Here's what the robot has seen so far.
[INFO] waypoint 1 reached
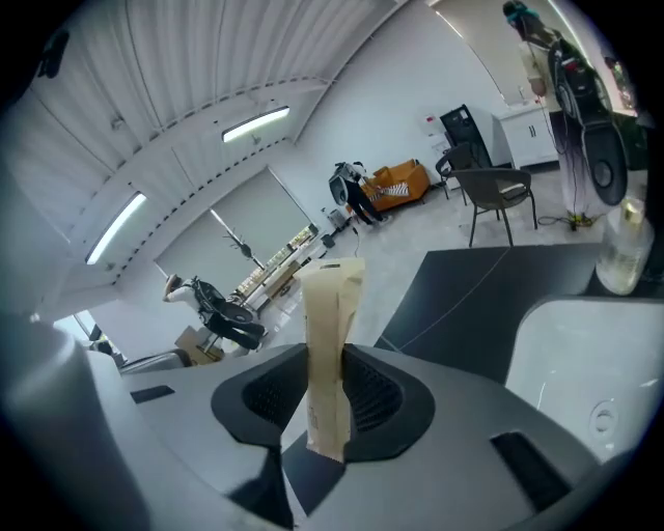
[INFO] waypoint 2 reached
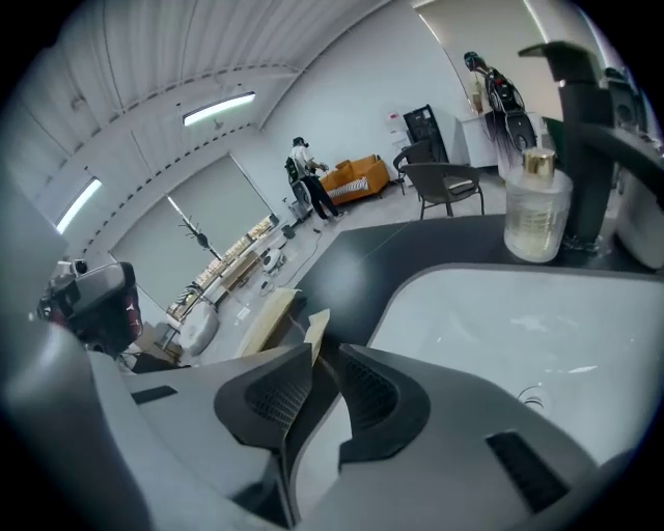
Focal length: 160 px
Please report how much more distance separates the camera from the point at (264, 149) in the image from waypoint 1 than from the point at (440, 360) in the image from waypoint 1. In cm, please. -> 304cm.
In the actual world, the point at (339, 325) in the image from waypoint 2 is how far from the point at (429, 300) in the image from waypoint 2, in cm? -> 11cm.
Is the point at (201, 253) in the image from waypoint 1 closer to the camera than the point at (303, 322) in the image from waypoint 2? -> No.
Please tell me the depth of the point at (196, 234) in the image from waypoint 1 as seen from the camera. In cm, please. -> 284cm.
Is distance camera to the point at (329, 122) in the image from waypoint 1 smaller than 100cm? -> No.
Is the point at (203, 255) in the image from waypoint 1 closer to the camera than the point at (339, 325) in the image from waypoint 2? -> No.
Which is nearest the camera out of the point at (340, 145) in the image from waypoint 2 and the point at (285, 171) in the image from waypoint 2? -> The point at (340, 145) in the image from waypoint 2.
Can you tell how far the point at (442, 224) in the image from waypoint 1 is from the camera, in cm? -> 155cm.
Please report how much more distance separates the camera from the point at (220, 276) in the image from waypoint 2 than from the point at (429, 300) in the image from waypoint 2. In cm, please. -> 234cm.
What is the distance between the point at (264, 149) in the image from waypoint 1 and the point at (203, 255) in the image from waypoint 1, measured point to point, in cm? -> 292cm.
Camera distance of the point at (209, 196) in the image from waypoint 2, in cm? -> 280cm.
